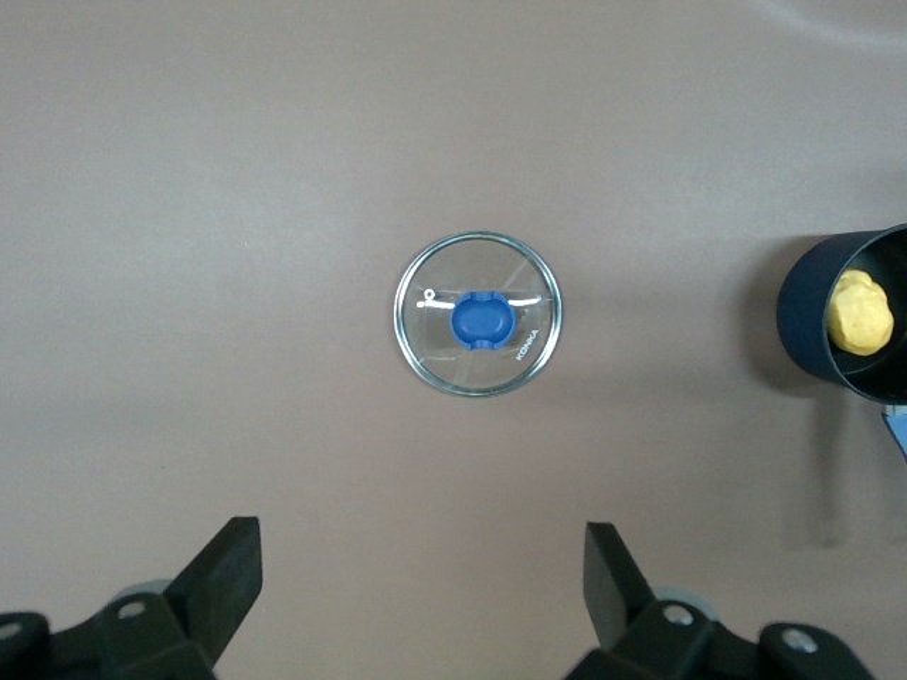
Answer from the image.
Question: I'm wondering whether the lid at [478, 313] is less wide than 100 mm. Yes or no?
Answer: no

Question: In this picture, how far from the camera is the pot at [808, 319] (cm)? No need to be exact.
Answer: approximately 53 cm

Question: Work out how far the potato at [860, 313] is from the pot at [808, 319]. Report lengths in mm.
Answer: approximately 57 mm

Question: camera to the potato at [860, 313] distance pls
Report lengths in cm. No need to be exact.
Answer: approximately 54 cm

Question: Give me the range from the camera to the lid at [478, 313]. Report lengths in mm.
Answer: approximately 518 mm

